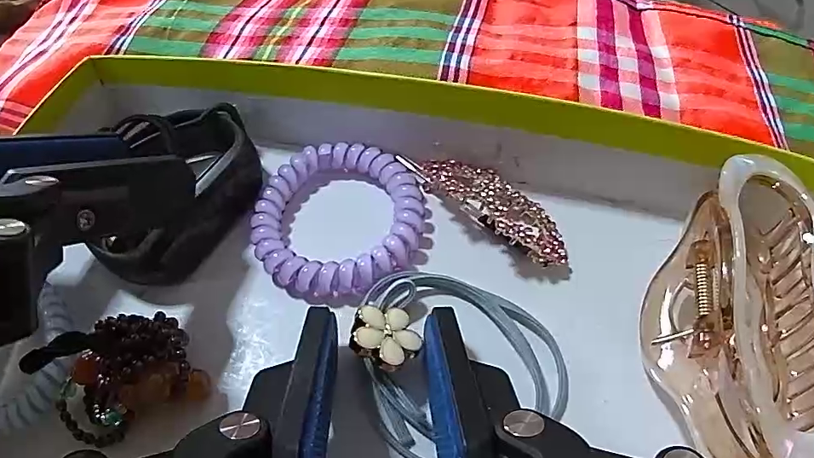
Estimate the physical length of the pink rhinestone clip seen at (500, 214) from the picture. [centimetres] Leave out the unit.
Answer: 5.1
